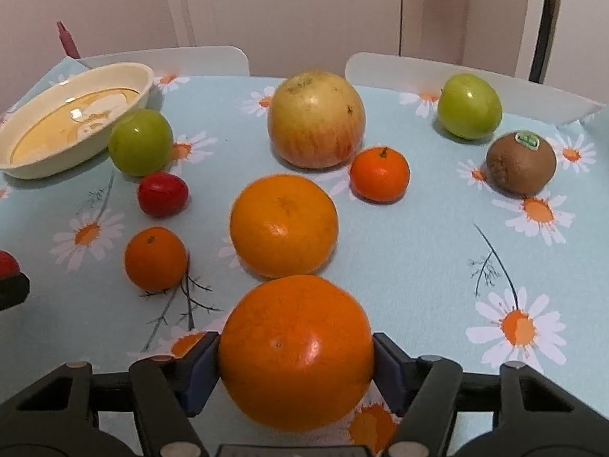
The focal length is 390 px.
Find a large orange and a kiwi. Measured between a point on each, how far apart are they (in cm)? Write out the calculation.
Large orange: at (294, 346), depth ≈ 11.3 cm
Kiwi: at (520, 159), depth ≈ 22.7 cm
Difference in the image plane ≈ 17.9 cm
Depth difference = 22.7 − 11.3 = 11.4 cm
Distance = √(difference in the image plane² + depth difference²) = √(17.9² + 11.4²) = 21.2 cm
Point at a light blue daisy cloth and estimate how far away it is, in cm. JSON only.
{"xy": [598, 314], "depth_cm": 18.0}
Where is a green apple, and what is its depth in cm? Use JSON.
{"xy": [468, 104], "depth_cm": 26.5}
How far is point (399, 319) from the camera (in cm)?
19.7
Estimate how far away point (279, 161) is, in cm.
29.1
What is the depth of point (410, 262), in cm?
22.0
